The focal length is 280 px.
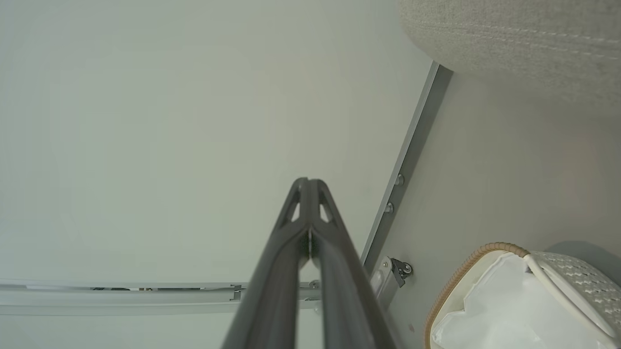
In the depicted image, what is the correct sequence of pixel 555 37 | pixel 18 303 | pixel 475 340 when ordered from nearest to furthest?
1. pixel 555 37
2. pixel 475 340
3. pixel 18 303

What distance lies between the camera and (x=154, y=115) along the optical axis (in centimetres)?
58.0

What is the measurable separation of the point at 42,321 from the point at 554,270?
3.401ft

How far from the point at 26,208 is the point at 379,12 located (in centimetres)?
94.2

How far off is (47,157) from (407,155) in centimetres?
92.5

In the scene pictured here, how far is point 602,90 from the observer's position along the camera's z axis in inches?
5.76

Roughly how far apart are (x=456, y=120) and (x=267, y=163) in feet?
1.544

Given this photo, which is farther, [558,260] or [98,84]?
[98,84]

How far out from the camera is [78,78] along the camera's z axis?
51.0cm

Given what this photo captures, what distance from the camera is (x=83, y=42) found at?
1.584ft

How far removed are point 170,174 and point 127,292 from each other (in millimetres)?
395

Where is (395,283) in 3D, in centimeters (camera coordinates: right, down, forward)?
(25.9, 33.4, 86.0)

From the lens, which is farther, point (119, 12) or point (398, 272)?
point (398, 272)

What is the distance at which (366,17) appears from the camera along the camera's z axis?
55.9 centimetres

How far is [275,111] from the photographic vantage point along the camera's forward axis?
2.063 feet

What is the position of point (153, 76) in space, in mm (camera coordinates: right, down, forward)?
(-324, -202, 542)

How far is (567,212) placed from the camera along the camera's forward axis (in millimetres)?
423

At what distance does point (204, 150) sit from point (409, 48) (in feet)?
1.725

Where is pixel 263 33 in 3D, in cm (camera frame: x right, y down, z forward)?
(-9.6, -28.7, 54.3)

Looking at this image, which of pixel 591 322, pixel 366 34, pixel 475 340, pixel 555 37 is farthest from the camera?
pixel 366 34

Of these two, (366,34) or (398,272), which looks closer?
(366,34)

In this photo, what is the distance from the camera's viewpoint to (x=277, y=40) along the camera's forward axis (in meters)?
0.554

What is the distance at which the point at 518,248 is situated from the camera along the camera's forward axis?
1.135ft
